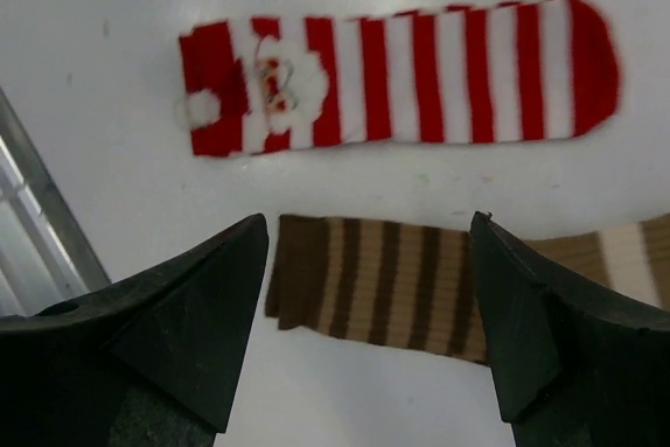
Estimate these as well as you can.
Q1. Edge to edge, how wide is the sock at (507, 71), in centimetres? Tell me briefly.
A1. The real-world width of the sock at (507, 71) is close to 7.7cm.

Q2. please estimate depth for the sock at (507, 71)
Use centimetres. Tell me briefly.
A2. The sock at (507, 71) sits 27.3cm from the camera.

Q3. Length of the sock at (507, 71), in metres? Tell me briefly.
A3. Measured end to end, the sock at (507, 71) is approximately 0.255m.

